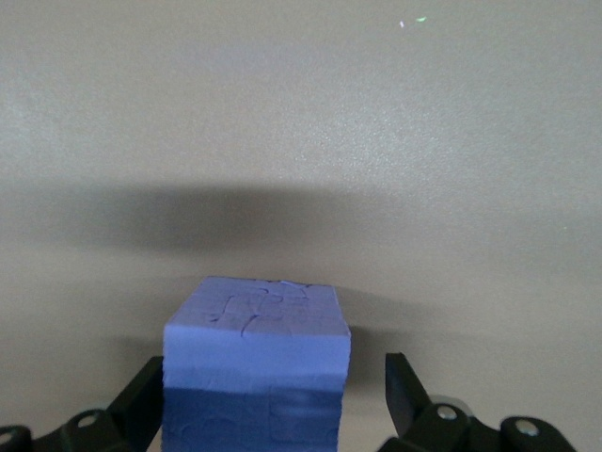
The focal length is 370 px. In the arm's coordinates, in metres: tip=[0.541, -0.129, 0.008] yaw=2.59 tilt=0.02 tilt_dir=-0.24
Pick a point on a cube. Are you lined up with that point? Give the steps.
Cube: at (256, 372)
Going straight down, the gripper lands at: (279, 360)
Gap right in the image ≈ -0.004 m
Gap up in the image ≈ 0.018 m, after correcting for the viewing angle (in raw pixels, the point is below the landing spot)
Image right, in the arm's axes = (cos(yaw), sin(yaw)) = (cos(2.59), sin(2.59)) = (-0.852, 0.524)
Image up, in the arm's axes = (-sin(yaw), cos(yaw)) = (-0.524, -0.852)
Move = gap right × image right + gap up × image up = -0.004 × (-0.852, 0.524) + 0.018 × (-0.524, -0.852) = (-0.006, -0.017) m
New position = tip + move = (0.541, -0.129) + (-0.006, -0.017) = (0.535, -0.146) m
Distance to move = √((-0.006)² + (-0.017)²) = 0.018 m
Lined up (within 0.02 m)? 0.018 < 0.02, so yes
